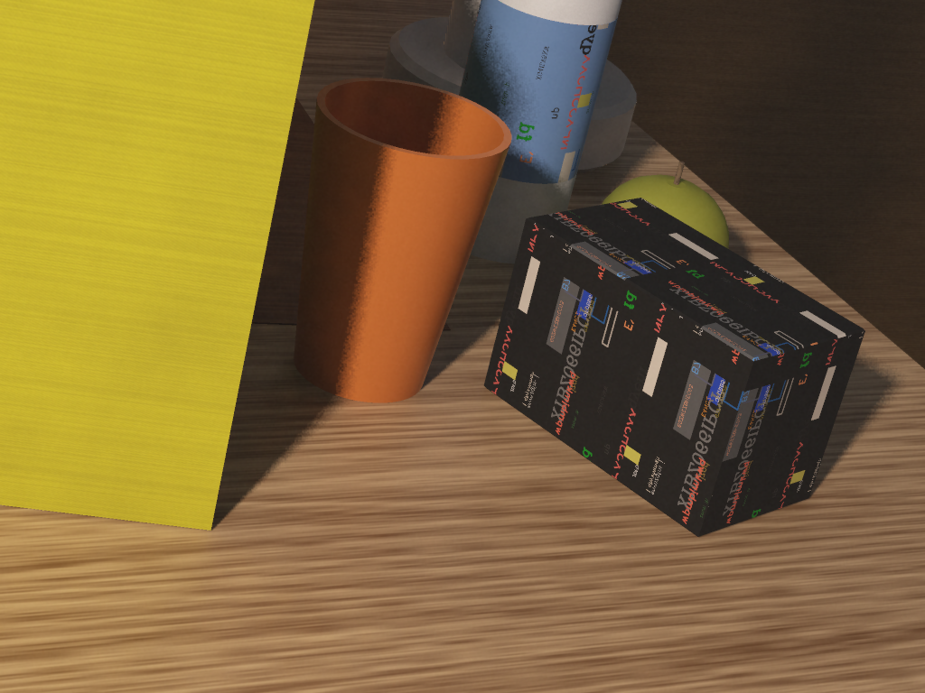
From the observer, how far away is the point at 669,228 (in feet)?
2.809

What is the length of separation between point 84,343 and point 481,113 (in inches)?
8.22

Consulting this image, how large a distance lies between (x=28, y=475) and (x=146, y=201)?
10.6cm

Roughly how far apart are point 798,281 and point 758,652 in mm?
330

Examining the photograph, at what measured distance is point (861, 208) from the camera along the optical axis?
3.267 metres

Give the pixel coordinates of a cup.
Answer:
[389,230]

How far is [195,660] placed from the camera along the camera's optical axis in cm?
66.7

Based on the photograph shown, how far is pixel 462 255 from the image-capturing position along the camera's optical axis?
81.9 centimetres

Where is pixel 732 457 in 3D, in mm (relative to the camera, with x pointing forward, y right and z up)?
(788, 97, -40)

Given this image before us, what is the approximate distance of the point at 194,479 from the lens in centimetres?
72.2

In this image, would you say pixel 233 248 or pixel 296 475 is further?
pixel 296 475

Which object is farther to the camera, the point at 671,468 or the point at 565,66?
the point at 565,66

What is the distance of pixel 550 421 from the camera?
844 mm

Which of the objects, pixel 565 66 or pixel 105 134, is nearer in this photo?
pixel 105 134

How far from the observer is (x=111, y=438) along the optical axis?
2.333 ft

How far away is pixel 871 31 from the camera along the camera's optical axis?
412.7 cm

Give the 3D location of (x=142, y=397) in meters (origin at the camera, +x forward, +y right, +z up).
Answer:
(0.705, -0.103, -0.016)

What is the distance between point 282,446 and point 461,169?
0.120 metres
